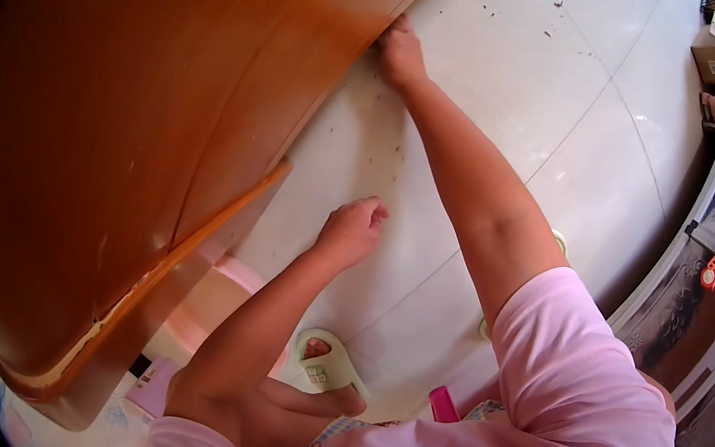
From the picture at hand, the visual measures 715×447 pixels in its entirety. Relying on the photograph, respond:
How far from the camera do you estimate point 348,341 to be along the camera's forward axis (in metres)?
0.590

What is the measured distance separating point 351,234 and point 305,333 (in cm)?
35.6

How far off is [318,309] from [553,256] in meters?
0.468

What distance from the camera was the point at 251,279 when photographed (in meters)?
0.468

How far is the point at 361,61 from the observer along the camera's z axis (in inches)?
14.28

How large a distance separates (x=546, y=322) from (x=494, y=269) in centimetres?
6.0

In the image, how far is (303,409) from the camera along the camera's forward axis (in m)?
0.370

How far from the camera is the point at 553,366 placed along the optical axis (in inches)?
4.85

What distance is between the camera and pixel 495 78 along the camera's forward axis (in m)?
0.354

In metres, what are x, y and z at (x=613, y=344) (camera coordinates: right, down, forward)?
(0.157, 0.079, 0.106)

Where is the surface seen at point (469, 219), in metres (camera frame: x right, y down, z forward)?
(0.101, -0.003, 0.239)

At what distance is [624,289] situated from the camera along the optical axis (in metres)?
0.433

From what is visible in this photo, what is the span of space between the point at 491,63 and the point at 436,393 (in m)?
0.782

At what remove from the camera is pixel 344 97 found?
0.390 metres

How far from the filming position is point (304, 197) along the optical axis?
0.457 metres

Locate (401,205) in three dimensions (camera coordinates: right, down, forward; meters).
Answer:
(0.072, -0.028, 0.451)

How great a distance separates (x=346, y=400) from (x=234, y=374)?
0.400 meters
